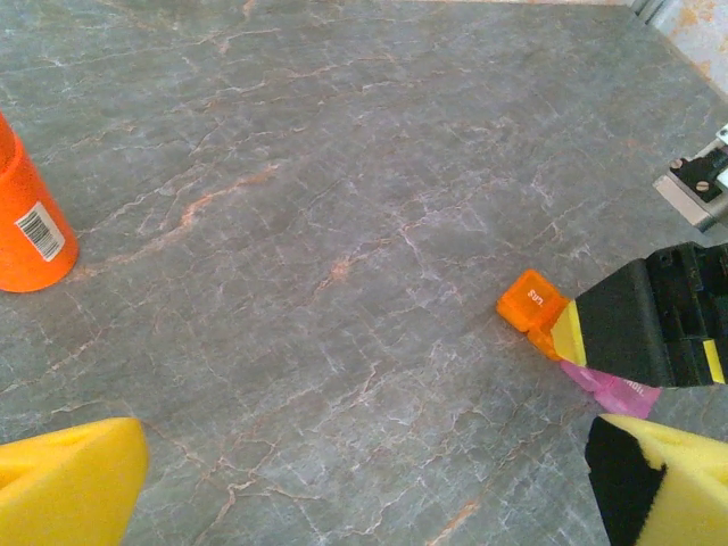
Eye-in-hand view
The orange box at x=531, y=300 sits 0.31 metres from the camera.
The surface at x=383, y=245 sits 0.34 metres from the camera.
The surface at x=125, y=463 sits 0.09 metres from the camera.
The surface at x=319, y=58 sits 0.44 metres from the camera.
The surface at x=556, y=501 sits 0.26 metres from the camera.
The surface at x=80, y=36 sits 0.39 metres from the camera.
